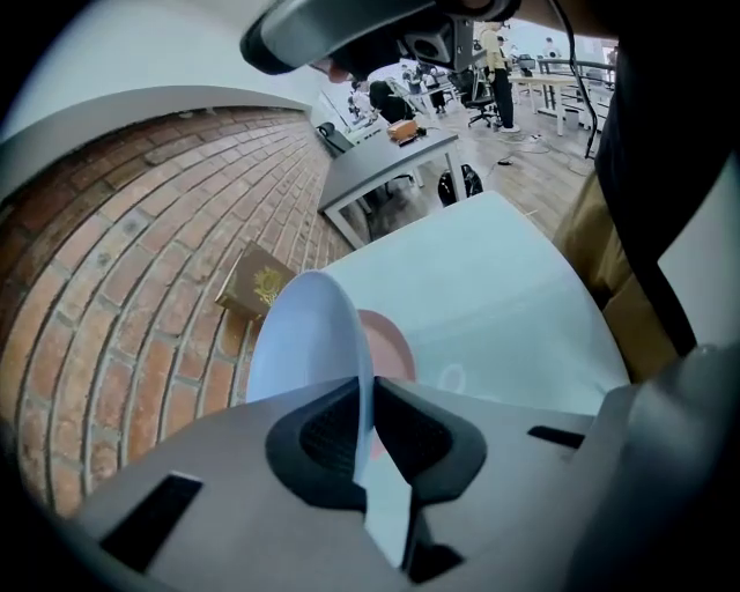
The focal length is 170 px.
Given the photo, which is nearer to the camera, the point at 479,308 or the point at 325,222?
the point at 479,308

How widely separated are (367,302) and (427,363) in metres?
0.18

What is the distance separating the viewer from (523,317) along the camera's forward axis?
21.1 cm

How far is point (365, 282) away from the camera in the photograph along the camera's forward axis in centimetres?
41.9

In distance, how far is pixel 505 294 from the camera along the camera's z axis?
0.24m

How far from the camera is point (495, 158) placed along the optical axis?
4.907 feet

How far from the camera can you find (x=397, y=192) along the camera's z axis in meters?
2.15

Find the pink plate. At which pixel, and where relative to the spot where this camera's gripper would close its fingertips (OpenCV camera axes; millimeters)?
(391,341), offset (30, 30, 178)

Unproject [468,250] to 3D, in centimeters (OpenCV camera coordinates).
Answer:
(19.9, -8.4, 31.6)

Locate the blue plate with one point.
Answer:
(304,346)

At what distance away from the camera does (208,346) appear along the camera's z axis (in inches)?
10.43

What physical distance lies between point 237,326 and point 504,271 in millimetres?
549

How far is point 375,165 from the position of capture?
0.86 metres

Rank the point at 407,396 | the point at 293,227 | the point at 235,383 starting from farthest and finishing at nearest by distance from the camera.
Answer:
the point at 293,227 → the point at 235,383 → the point at 407,396

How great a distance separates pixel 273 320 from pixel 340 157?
1.99m

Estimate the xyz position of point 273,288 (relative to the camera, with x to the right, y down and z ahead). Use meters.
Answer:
(-0.219, -0.009, 0.376)

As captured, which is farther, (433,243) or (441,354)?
(433,243)

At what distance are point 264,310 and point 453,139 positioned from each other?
3.495 feet

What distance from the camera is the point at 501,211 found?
31.4 cm
